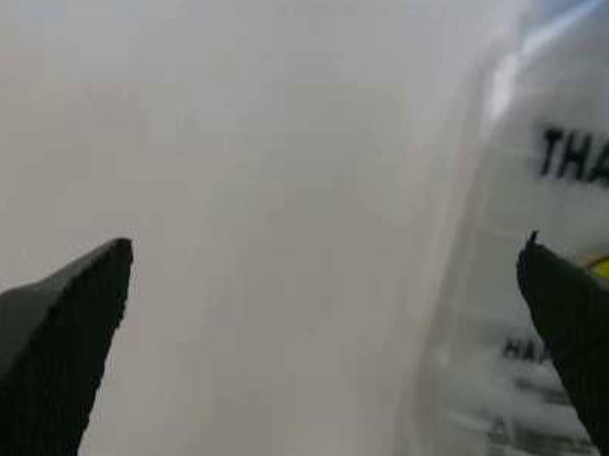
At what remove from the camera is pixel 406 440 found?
0.521 metres

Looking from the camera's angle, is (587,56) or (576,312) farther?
(587,56)

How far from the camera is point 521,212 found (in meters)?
0.431

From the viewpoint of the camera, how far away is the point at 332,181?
1.491ft

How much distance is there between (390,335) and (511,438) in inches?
5.16

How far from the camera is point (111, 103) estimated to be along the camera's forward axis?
0.437m

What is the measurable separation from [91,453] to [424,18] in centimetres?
48.0

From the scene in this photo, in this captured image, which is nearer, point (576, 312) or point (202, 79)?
point (576, 312)

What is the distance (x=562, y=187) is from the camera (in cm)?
42.8

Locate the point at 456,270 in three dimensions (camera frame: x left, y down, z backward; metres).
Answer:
(-0.135, 0.028, -0.440)

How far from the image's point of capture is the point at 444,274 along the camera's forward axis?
1.448ft

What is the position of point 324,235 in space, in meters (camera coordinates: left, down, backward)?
(-0.020, 0.006, -0.467)

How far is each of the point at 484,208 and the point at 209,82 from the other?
25.0 cm

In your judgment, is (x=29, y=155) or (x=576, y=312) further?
(x=29, y=155)

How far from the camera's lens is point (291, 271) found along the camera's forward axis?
1.563ft

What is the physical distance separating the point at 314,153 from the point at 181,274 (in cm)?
15.7

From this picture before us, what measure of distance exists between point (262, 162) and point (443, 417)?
24.8 centimetres

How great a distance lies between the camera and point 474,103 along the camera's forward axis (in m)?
0.433

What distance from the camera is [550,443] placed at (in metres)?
0.460

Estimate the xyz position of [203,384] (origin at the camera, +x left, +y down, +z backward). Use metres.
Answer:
(0.105, 0.123, -0.508)

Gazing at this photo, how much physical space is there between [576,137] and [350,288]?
0.707 ft
